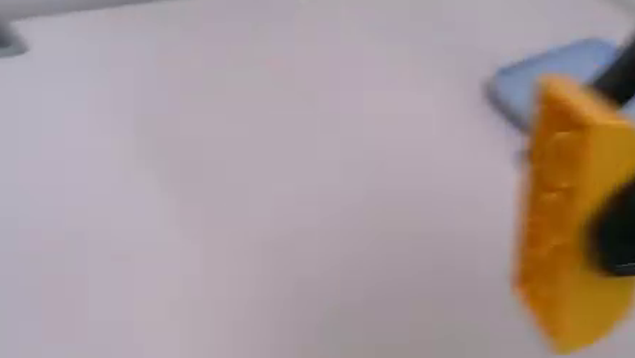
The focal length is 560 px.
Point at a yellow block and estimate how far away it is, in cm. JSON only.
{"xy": [591, 150], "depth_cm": 11.3}
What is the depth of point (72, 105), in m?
0.319
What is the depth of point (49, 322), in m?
0.241
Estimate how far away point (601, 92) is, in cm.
14.1
